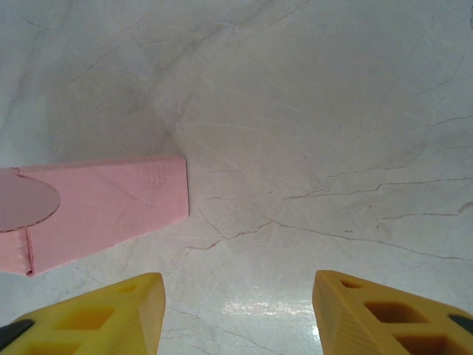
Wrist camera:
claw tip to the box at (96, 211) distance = 79 mm.
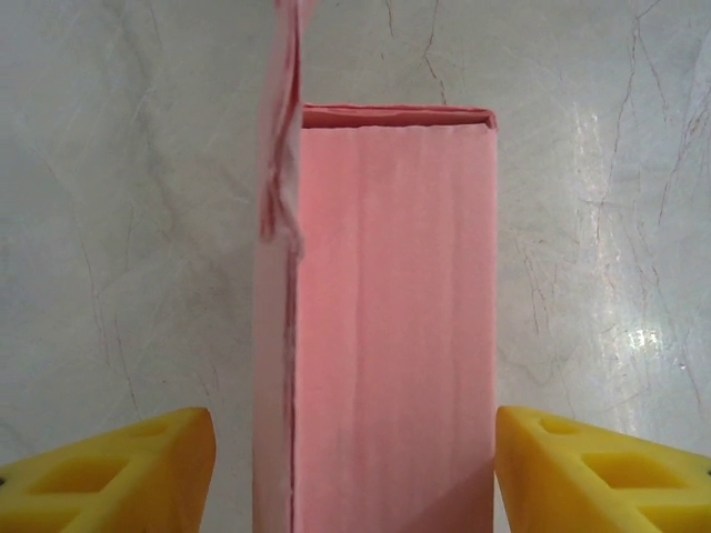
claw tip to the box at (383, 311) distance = 33 mm.
